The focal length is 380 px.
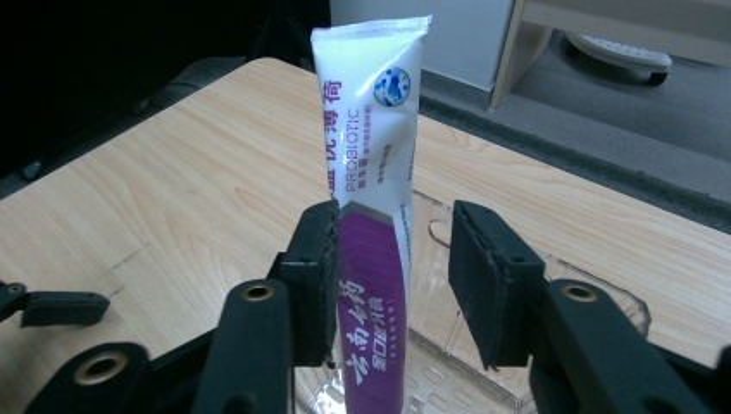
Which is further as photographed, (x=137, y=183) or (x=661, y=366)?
(x=137, y=183)

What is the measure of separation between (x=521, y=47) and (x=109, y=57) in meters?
1.390

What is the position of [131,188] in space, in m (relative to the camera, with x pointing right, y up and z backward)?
(-0.205, 0.016, -0.328)

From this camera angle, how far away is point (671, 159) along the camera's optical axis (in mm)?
1183

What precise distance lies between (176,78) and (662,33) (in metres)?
1.676

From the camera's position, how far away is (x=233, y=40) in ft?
5.018

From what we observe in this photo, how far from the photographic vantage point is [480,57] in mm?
1288

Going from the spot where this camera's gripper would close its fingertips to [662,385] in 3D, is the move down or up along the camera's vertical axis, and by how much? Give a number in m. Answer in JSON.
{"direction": "down", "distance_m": 0.016}

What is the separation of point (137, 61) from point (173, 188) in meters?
1.240

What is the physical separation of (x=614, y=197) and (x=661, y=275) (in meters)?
0.072

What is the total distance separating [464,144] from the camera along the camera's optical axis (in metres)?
0.355

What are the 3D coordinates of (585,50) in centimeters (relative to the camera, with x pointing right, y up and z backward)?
(88.5, 62.5, -149.2)

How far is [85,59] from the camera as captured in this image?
1.157 m

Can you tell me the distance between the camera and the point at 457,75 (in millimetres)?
1380

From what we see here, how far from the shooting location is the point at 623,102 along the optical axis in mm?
1381

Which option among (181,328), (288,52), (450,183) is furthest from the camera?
(288,52)

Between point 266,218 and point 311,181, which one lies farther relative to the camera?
point 311,181

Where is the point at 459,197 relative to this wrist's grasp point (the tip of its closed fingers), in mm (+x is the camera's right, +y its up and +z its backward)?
(70, 14, -199)

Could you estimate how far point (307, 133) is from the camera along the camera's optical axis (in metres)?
0.371

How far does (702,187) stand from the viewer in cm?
110.2

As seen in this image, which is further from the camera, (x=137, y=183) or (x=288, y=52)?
(x=288, y=52)

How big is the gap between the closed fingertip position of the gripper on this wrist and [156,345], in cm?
20.6

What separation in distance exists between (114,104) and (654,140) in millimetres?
1847

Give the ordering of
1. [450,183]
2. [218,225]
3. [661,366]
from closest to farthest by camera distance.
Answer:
[661,366], [218,225], [450,183]

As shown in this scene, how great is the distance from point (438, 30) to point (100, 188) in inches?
49.48

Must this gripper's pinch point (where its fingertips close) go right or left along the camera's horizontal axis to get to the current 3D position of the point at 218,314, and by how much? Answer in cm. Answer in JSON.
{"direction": "left", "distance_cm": 10.7}

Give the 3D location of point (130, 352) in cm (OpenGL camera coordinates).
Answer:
(-3.6, -2.2, -5.6)
